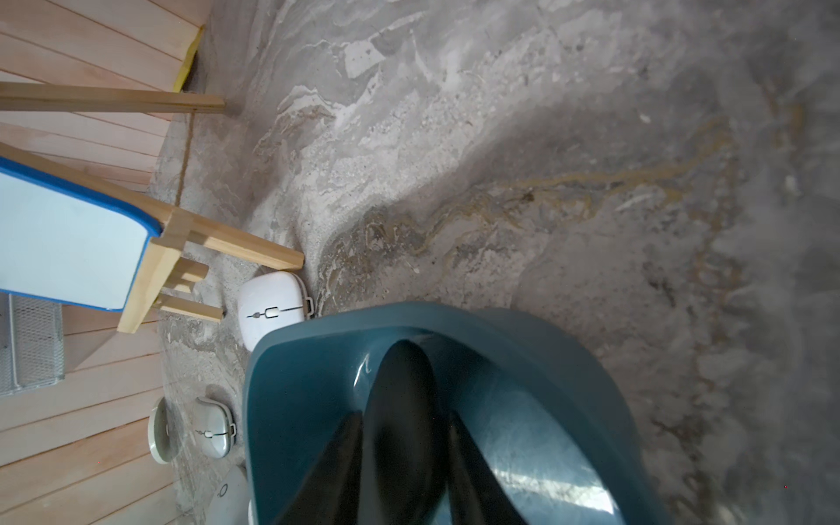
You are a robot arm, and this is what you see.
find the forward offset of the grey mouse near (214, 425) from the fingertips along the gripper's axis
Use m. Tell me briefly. Estimated 0.161 m.
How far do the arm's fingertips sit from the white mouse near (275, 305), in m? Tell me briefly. About 0.155 m straight-line.
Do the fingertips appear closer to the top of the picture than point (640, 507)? Yes.
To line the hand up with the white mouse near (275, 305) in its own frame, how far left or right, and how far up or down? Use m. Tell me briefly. The gripper should go 0.095 m left and 0.038 m down.
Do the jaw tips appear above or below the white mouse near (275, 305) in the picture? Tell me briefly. The jaw tips appear below the white mouse near (275, 305) in the picture.
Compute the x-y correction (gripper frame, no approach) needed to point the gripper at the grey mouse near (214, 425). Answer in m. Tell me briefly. The gripper should go 0.222 m left and 0.227 m down.
